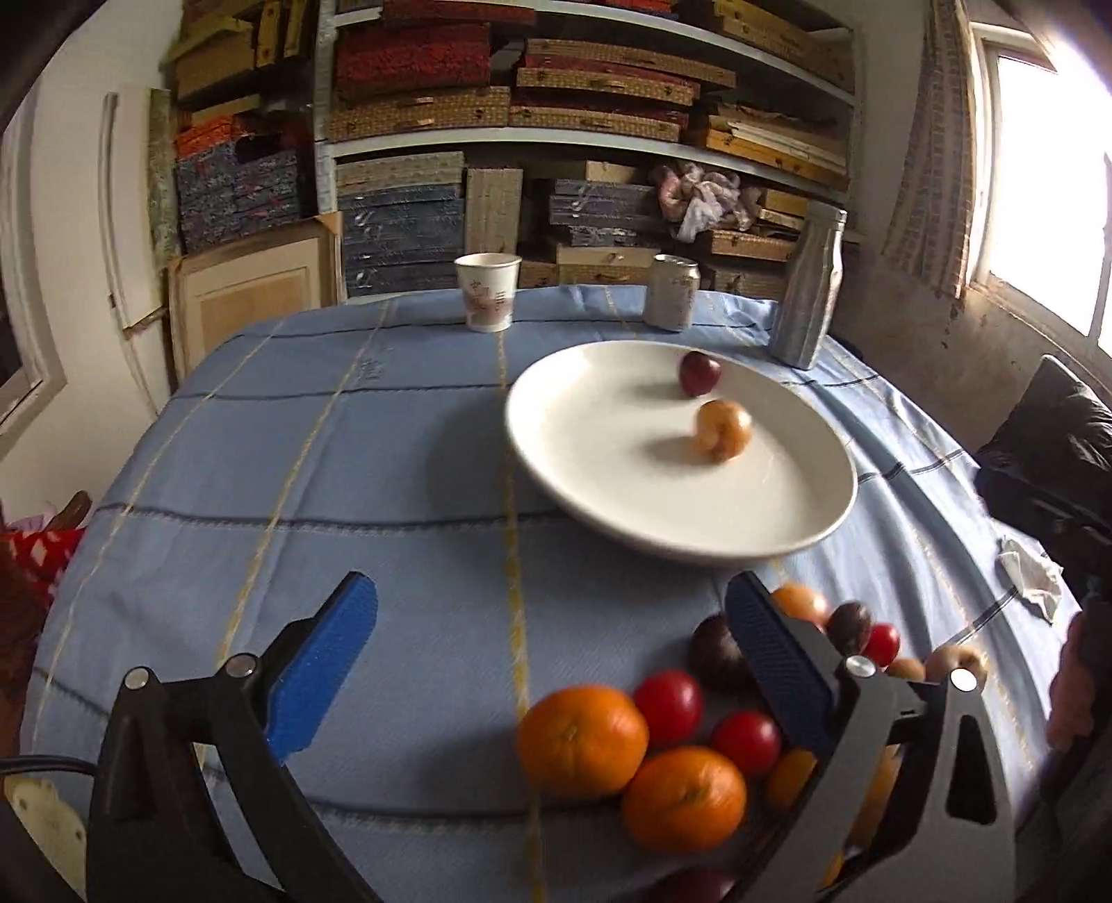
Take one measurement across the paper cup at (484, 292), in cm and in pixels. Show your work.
Real size: about 6.1 cm
Opposite edges: (461, 292), (516, 292)
Size in the image = 516 - 461 = 55 px
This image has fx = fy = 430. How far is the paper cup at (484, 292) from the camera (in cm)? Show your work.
Distance from the camera = focal length * real size / size in the image = 430 * 6.1 / 55 = 47.7 cm
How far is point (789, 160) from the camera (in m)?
1.025
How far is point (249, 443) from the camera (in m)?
0.289
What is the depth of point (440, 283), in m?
1.244
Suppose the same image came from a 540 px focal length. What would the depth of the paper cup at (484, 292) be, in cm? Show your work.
Distance from the camera = focal length * real size / size in the image = 540 * 6.1 / 55 = 59.9 cm
